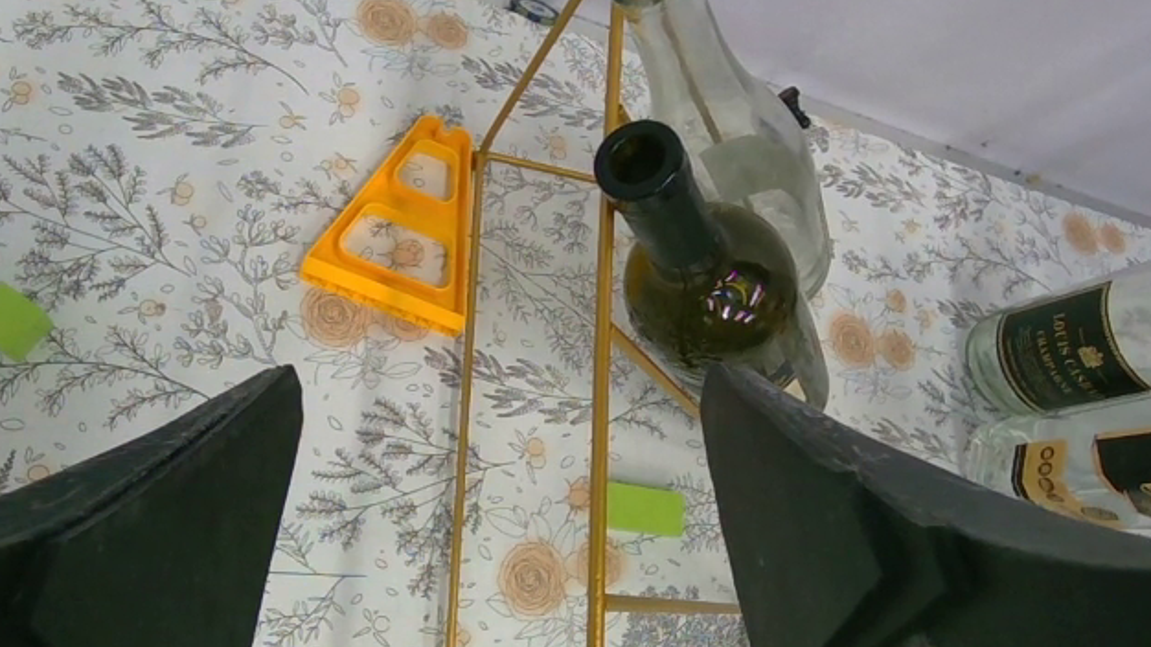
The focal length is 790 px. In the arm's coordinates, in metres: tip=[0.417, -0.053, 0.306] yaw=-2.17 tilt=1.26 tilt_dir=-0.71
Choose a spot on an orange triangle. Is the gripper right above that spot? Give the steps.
Orange triangle: at (392, 203)
Where the gripper would land: (316, 516)
Error right in the image ≈ 0.026 m
Error up in the image ≈ 0.179 m
Image right, in the arm's axes = (cos(yaw), sin(yaw)) = (cos(-2.17), sin(-2.17)) = (-0.564, -0.826)
Image up, in the arm's axes = (-sin(yaw), cos(yaw)) = (0.826, -0.564)
Move = error right × image right + error up × image up = 0.026 × (-0.564, -0.826) + 0.179 × (0.826, -0.564) = (0.133, -0.122) m
Goal = tip + move = (0.417, -0.053) + (0.133, -0.122) = (0.550, -0.175) m
Distance to move = √(0.133² + (-0.122)²) = 0.180 m
Lined up (within 0.02 m)? 0.180 ≥ 0.02, so no
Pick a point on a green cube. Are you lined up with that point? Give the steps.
Green cube: at (8, 322)
Where the gripper would land: (316, 516)
Error right in the image ≈ -0.152 m
Error up in the image ≈ 0.079 m
Image right, in the arm's axes = (cos(yaw), sin(yaw)) = (cos(-2.17), sin(-2.17)) = (-0.564, -0.826)
Image up, in the arm's axes = (-sin(yaw), cos(yaw)) = (0.826, -0.564)
Move = error right × image right + error up × image up = -0.152 × (-0.564, -0.826) + 0.079 × (0.826, -0.564) = (0.151, 0.081) m
Goal = tip + move = (0.417, -0.053) + (0.151, 0.081) = (0.568, 0.028) m
Distance to move = √(0.151² + 0.081²) = 0.171 m
Lined up (within 0.02 m)? 0.171 ≥ 0.02, so no
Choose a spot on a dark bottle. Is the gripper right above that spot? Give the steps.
Dark bottle: at (717, 306)
Where the gripper would land: (316, 516)
Error right in the image ≈ 0.129 m
Error up in the image ≈ 0.071 m
Image right, in the arm's axes = (cos(yaw), sin(yaw)) = (cos(-2.17), sin(-2.17)) = (-0.564, -0.826)
Image up, in the arm's axes = (-sin(yaw), cos(yaw)) = (0.826, -0.564)
Move = error right × image right + error up × image up = 0.129 × (-0.564, -0.826) + 0.071 × (0.826, -0.564) = (-0.014, -0.147) m
Goal = tip + move = (0.417, -0.053) + (-0.014, -0.147) = (0.403, -0.200) m
Distance to move = √((-0.014)² + (-0.147)²) = 0.148 m
Lined up (within 0.02 m)? 0.148 ≥ 0.02, so no
